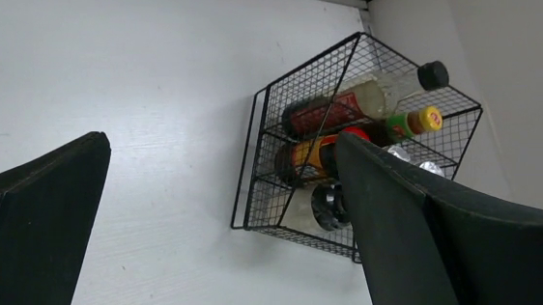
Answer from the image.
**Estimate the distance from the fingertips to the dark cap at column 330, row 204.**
34.3 centimeters

